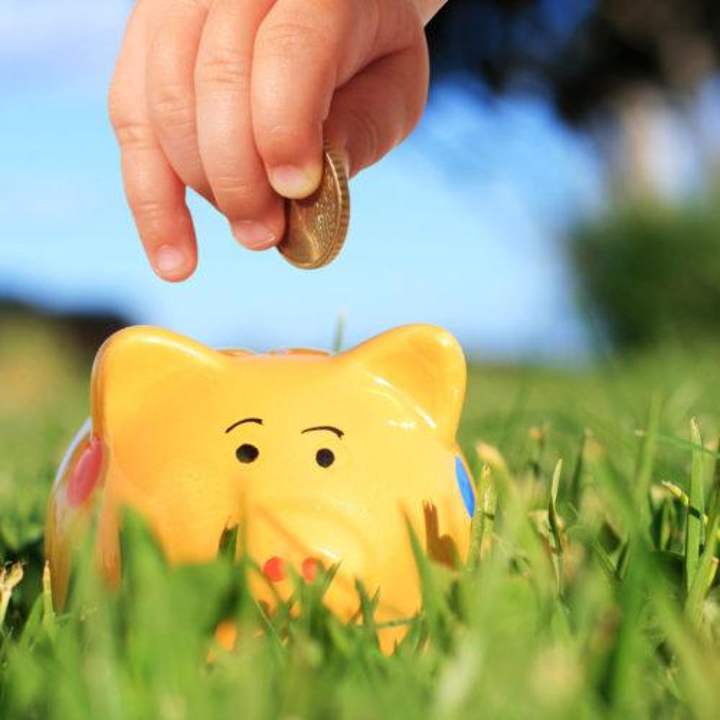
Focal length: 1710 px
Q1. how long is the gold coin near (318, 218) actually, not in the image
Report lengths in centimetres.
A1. Looks like 2.2 centimetres.

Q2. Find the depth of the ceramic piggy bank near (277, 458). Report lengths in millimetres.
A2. Maybe 275 millimetres.

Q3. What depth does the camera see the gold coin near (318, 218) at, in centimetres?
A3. Looks like 31.9 centimetres.

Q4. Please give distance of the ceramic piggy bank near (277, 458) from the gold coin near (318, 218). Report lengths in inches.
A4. About 2.4 inches.

